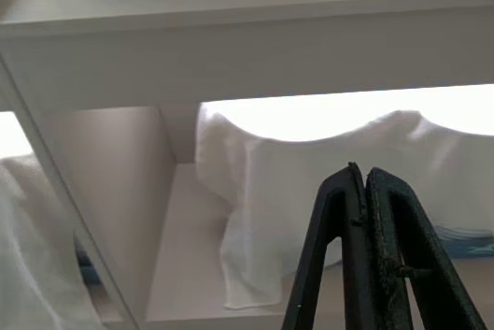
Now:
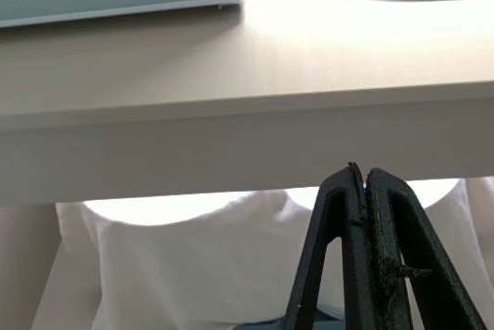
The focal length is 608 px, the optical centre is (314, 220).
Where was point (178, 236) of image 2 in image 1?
[321, 153]
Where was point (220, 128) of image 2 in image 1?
[424, 22]
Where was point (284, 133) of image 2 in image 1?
[475, 27]
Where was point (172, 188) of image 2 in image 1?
[367, 81]
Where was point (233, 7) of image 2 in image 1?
out of view
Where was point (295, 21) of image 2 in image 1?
out of view
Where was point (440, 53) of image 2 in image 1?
out of view
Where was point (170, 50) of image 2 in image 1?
out of view
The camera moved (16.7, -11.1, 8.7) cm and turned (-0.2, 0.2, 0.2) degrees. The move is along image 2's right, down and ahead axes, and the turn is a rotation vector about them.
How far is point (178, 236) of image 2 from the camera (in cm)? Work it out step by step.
Same point in image 1: (321, 153)
Lens distortion: small
Corrected for the turn = (321, 153) rotated by (0.2, -0.2, -0.2) degrees = (319, 151)
Disparity in x = 319 - 178 = 141 px
Pixels from centre = 319 - 314 = 5 px
Depth = (focal length * move right - pixels from centre * move ahead) / disparity = (608 * 16.7 - 5 * 8.7) / 141 = (10153.6 - 43.5) / 141 = 10110.1 / 141 = 71.7 cm
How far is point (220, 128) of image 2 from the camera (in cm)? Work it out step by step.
Same point in image 1: (424, 22)
Lens distortion: small
Corrected for the turn = (424, 22) rotated by (0.2, -0.2, -0.2) degrees = (421, 19)
Disparity in x = 421 - 220 = 201 px
Pixels from centre = 421 - 314 = 107 px
Depth = (focal length * move right - pixels from centre * move ahead) / disparity = (608 * 16.7 - 107 * 8.7) / 201 = (10153.6 - 930.9) / 201 = 9222.7 / 201 = 45.9 cm
